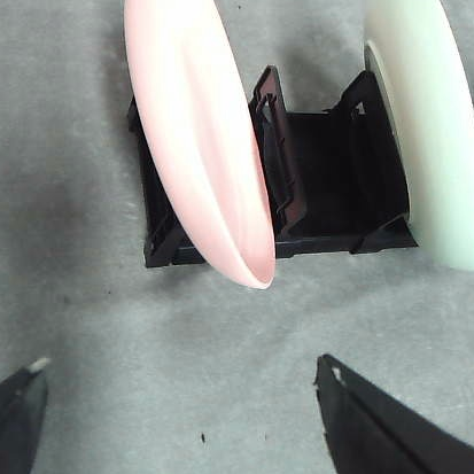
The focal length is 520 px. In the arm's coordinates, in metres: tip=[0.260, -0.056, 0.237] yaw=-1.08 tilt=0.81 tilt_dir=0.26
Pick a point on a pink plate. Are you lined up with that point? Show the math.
Pink plate: at (203, 184)
Spot straight below the gripper: (102, 441)
Offset right in the picture ≈ 0.024 m
Offset up in the picture ≈ 0.094 m
Picture right, in the arm's axes = (cos(yaw), sin(yaw)) = (cos(-1.08), sin(-1.08)) = (0.471, -0.882)
Picture up, in the arm's axes = (-sin(yaw), cos(yaw)) = (0.882, 0.471)
Move = offset right × picture right + offset up × picture up = 0.024 × (0.471, -0.882) + 0.094 × (0.882, 0.471) = (0.094, 0.023) m
New position = tip + move = (0.260, -0.056) + (0.094, 0.023) = (0.354, -0.033) m
Distance to move = √(0.094² + 0.023²) = 0.097 m
Lined up (within 0.02 m)? 0.097 ≥ 0.02, so no
